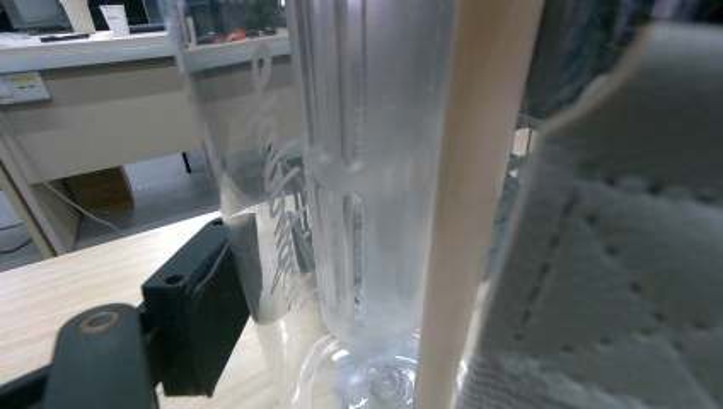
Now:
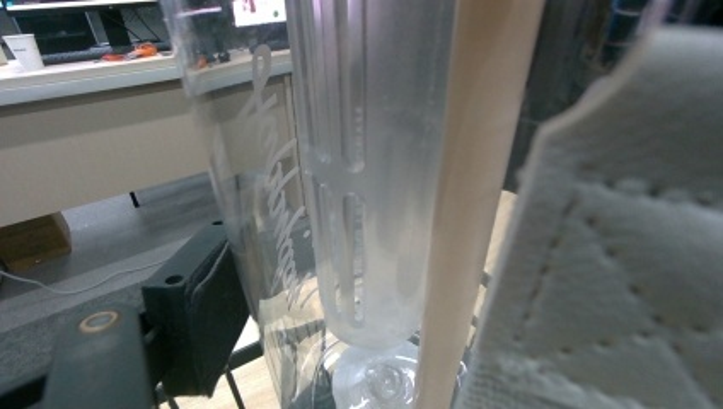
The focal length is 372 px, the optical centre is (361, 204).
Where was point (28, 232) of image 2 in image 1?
[101, 184]
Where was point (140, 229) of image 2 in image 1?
[193, 191]
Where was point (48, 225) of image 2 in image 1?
[116, 181]
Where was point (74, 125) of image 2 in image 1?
[151, 86]
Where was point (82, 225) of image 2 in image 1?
[142, 186]
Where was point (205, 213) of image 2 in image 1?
hidden
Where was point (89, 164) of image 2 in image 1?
[160, 122]
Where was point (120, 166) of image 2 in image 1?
[185, 126]
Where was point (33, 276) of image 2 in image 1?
[108, 221]
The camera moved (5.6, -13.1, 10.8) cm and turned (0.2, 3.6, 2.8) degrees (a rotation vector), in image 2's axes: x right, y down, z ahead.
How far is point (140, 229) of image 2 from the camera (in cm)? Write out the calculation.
Match in image 1: (193, 191)
Lens distortion: small
Without the rotation = (193, 191) rotated by (-0.2, -3.6, -2.8) degrees = (164, 201)
Disparity in y = 201 − 229 = -28 px
Pixels from centre = 201 − 204 = -3 px
Depth = (focal length × move down − pixels from centre × move ahead) ÷ disparity = (372 × (-13.1) − (-3) × 10.8) ÷ (-28) = (-4873.2 − (-32.4)) ÷ (-28) = -4840.8 ÷ (-28) = 172.9 cm
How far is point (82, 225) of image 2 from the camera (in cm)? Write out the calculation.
Match in image 1: (142, 186)
Lens distortion: small
Without the rotation = (142, 186) rotated by (-0.2, -3.6, -2.8) degrees = (109, 198)
Disparity in x = 109 − 82 = 27 px
Pixels from centre = 109 − 361 = -252 px
Depth = (focal length × move right − pixels from centre × move ahead) ÷ disparity = (372 × 5.6 − (-252) × 10.8) ÷ 27 = (2083.2 − (-2721.6)) ÷ 27 = 4804.8 ÷ 27 = 178.0 cm
